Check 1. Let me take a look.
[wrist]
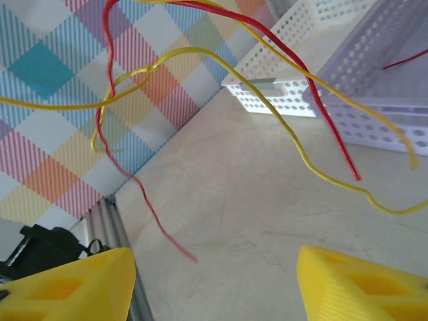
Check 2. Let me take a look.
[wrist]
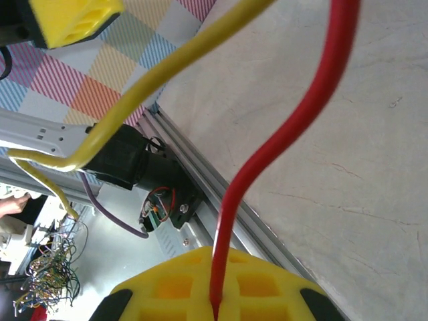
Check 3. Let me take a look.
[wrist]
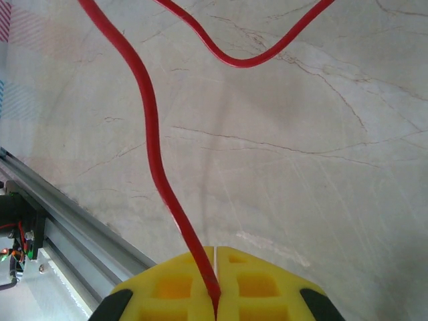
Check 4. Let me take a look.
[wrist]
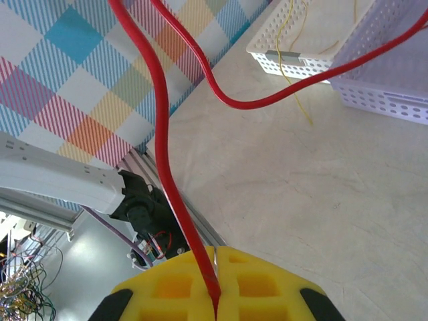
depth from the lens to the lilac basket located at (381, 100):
377 mm
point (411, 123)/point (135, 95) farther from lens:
point (135, 95)
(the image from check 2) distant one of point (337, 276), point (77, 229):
point (77, 229)
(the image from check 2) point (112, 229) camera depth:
581 mm
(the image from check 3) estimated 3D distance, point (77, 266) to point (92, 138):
130 mm
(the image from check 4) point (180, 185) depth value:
597 mm
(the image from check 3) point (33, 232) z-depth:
338 mm
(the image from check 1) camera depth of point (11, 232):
316 mm
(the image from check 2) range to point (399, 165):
208 mm
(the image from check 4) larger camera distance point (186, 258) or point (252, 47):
point (252, 47)
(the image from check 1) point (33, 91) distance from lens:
555 mm
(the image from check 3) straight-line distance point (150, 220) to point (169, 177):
37 mm
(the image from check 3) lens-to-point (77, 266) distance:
264 mm
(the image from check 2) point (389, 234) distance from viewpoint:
197 mm
